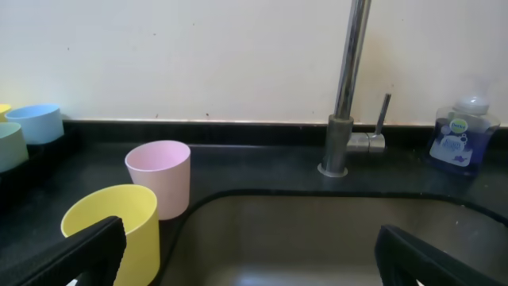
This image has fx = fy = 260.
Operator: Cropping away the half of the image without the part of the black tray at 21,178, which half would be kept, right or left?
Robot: left
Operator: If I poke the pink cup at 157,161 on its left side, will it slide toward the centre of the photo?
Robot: yes
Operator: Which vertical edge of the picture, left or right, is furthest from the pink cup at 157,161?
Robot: right
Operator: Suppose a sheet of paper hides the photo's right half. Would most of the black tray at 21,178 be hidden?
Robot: no
